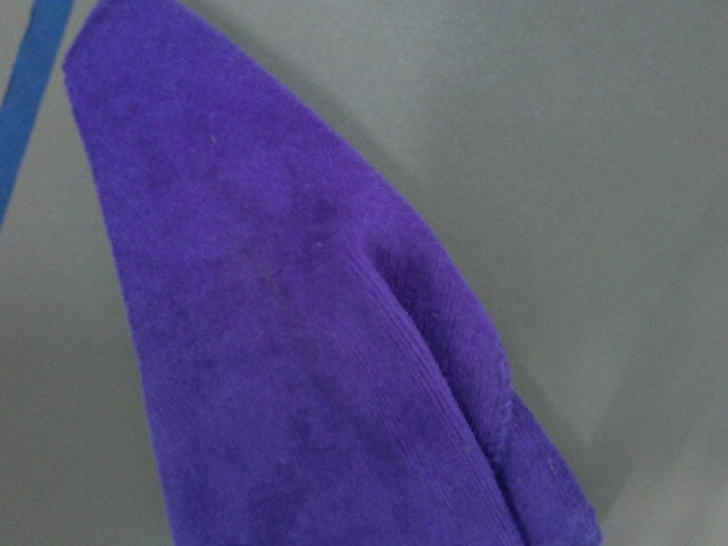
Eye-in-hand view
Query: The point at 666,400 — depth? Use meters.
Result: 0.151 meters
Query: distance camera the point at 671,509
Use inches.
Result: 6.1 inches
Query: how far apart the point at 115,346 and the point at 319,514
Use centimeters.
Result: 7.4 centimeters
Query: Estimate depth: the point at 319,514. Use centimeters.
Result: 14.4 centimeters
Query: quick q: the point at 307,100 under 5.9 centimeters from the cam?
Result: no
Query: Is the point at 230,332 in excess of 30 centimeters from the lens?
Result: no
